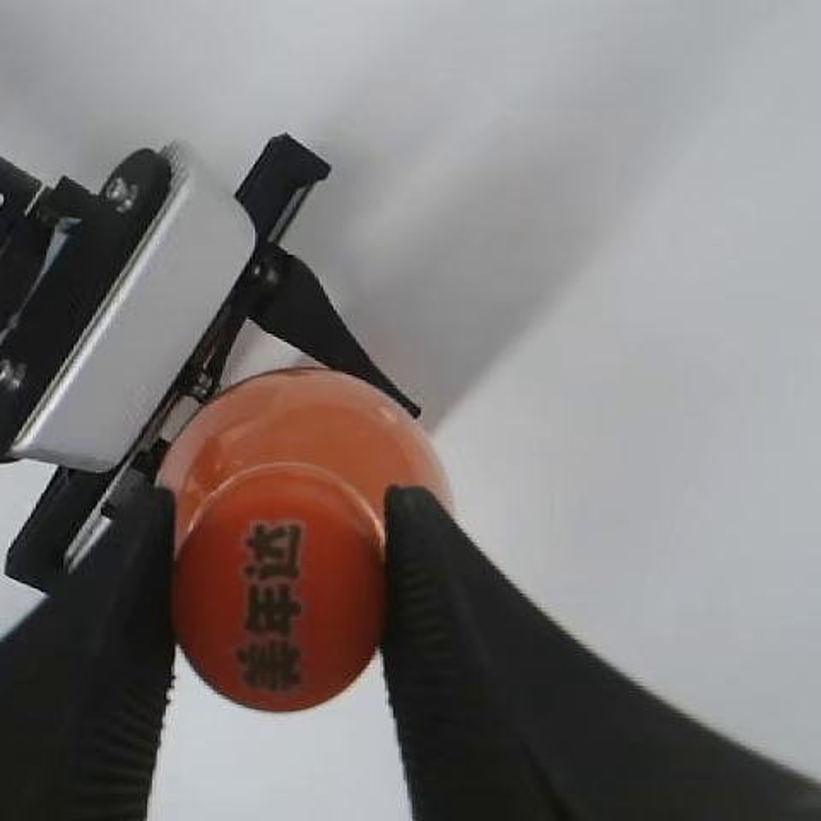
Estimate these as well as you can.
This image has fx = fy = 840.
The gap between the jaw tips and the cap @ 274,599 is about 1.2cm.
